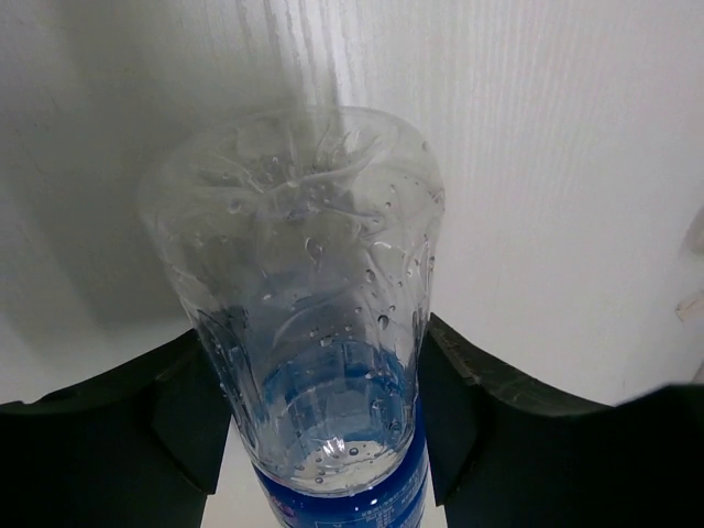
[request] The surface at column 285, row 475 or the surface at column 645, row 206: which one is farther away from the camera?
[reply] The surface at column 645, row 206
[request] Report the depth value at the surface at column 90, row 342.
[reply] Roughly 14.2 centimetres
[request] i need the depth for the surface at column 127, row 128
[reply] Roughly 11.1 centimetres
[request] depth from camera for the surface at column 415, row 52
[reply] Roughly 12.4 centimetres
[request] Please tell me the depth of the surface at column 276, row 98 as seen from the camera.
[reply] Roughly 11.9 centimetres
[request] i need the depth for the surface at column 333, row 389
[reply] Roughly 11.1 centimetres
